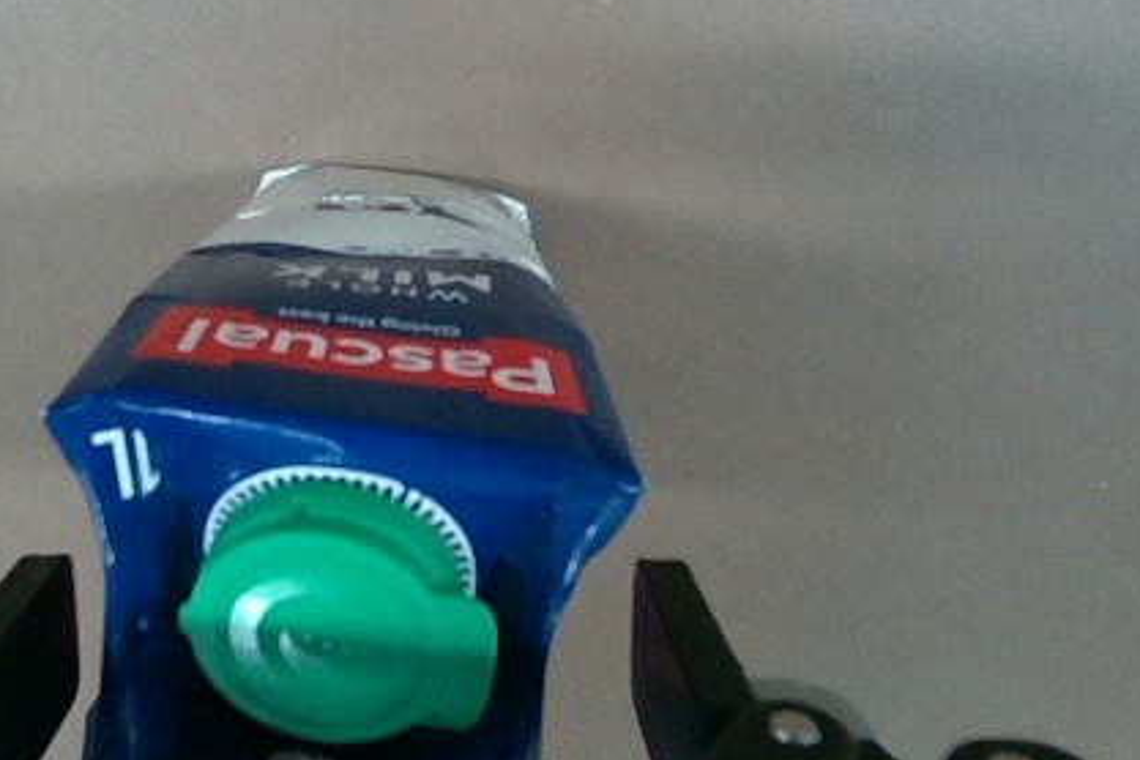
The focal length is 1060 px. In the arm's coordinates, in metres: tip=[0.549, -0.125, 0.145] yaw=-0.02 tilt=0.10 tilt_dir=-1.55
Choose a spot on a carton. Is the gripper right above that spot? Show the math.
Carton: at (348, 466)
Going straight down, the gripper lands at: (381, 351)
Offset right in the picture ≈ 0.004 m
Offset up in the picture ≈ 0.046 m (as if seen from straight overhead; perspective puts the point's pixel below the landing spot)
Picture right, in the arm's axes = (cos(yaw), sin(yaw)) = (cos(-0.02), sin(-0.02)) = (1.000, -0.020)
Picture up, in the arm's axes = (-sin(yaw), cos(yaw)) = (0.020, 1.000)
Move = offset right · picture right + offset up · picture up = 0.004 · (1.000, -0.020) + 0.046 · (0.020, 1.000) = (0.005, 0.046) m
Goal = tip + move = (0.549, -0.125) + (0.005, 0.046) = (0.554, -0.079) m
Length of the move = √(0.005² + 0.046²) = 0.046 m
Lined up (within 0.02 m)? 0.046 ≥ 0.02, so no
